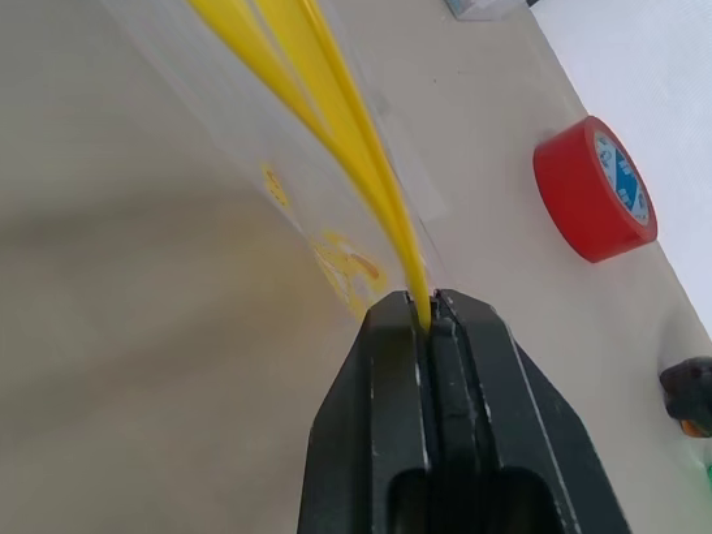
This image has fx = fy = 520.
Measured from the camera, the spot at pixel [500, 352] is 70 millimeters away.
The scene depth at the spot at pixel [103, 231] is 144 millimeters.
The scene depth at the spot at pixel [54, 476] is 117 millimeters.
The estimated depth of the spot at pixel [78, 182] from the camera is 144 millimeters.
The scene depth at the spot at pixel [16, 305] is 124 millimeters.
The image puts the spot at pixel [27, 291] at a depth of 127 millimeters.
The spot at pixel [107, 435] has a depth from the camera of 127 millimeters.
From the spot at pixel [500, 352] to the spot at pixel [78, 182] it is 128 millimeters.
